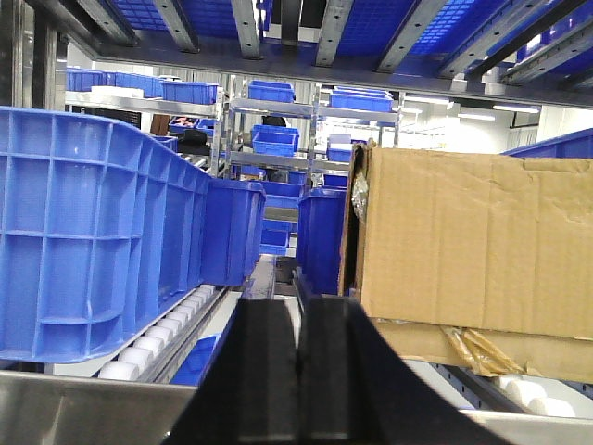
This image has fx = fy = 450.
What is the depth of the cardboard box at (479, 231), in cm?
39.7
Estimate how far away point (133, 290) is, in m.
0.363
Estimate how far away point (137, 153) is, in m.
0.344
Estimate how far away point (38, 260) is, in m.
0.292
